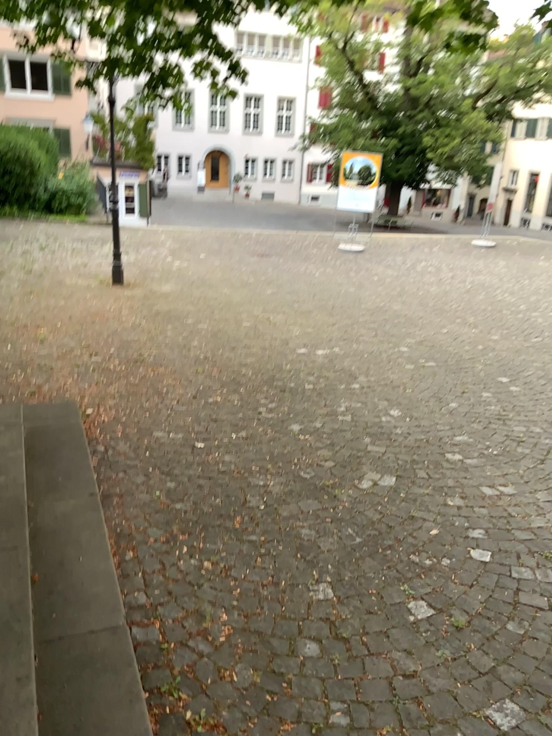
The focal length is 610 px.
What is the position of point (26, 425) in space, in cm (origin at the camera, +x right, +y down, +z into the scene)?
(-141, 33, 343)

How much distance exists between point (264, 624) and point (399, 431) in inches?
83.6

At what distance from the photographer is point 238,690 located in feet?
6.70

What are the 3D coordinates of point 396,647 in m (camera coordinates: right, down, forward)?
(0.44, 1.04, 2.27)

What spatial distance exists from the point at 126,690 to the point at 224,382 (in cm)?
316

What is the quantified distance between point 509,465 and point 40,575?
2.69 metres

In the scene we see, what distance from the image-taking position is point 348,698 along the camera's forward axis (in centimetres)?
204

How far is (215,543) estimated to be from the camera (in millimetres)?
2842

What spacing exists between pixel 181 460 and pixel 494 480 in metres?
1.83

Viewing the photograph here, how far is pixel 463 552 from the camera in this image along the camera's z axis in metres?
2.84

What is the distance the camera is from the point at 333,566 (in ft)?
8.92

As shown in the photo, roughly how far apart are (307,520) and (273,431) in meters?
1.09

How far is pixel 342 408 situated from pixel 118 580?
243 cm

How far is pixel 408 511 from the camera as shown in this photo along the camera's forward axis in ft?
10.4

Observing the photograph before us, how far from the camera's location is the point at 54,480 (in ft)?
10.1

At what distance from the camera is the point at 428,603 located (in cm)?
250

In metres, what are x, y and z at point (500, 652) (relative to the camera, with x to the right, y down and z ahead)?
(0.82, 1.06, 2.26)

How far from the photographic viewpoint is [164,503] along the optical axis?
316cm
